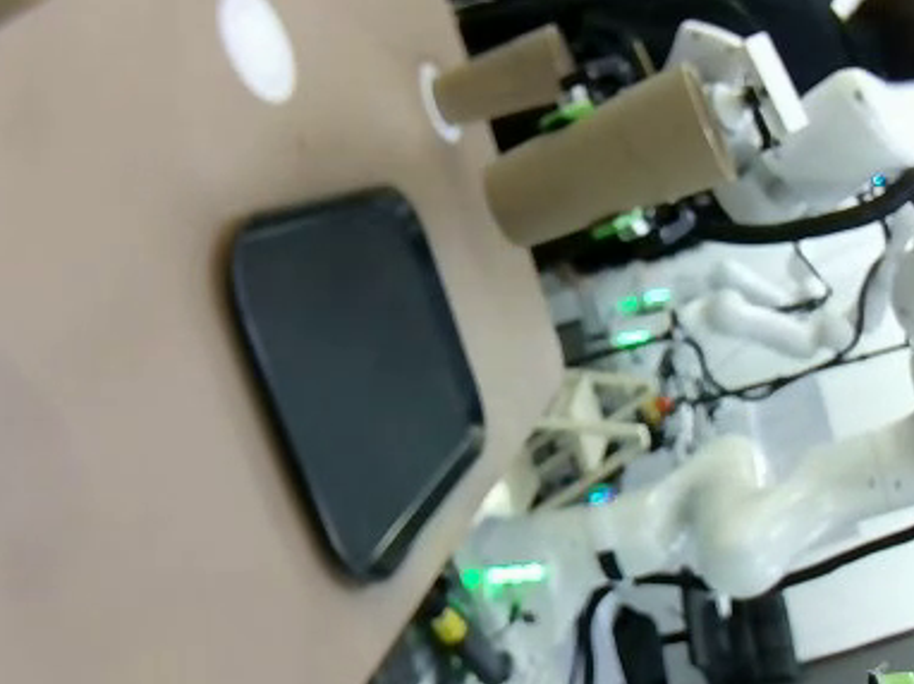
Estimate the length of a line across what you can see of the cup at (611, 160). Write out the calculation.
Physical size ~ 16.2 cm
Edges: (494, 208), (714, 120)
Size in pixels = sqrt((714 - 494)**2 + (208 - 120)**2) = 237 px
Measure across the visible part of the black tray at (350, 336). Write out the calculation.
Physical size ~ 26.2 cm
Edges: (307, 207), (417, 531)
Size in pixels = sqrt((417 - 307)**2 + (531 - 207)**2) = 342 px
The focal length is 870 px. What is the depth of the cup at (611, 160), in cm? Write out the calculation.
Distance from the camera = focal length * physical size / size in pixels = 870 * 16.2 / 237 = 59.5 cm
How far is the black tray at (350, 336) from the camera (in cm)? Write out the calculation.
Distance from the camera = focal length * physical size / size in pixels = 870 * 26.2 / 342 = 66.6 cm
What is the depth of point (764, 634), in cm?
361.3
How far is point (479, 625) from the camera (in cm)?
100.8
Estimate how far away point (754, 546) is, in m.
0.996
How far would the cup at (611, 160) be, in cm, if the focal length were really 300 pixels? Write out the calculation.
Distance from the camera = focal length * physical size / size in pixels = 300 * 16.2 / 237 = 20.5 cm
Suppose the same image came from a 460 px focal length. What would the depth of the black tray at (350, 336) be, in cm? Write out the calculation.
Distance from the camera = focal length * physical size / size in pixels = 460 * 26.2 / 342 = 35.2 cm
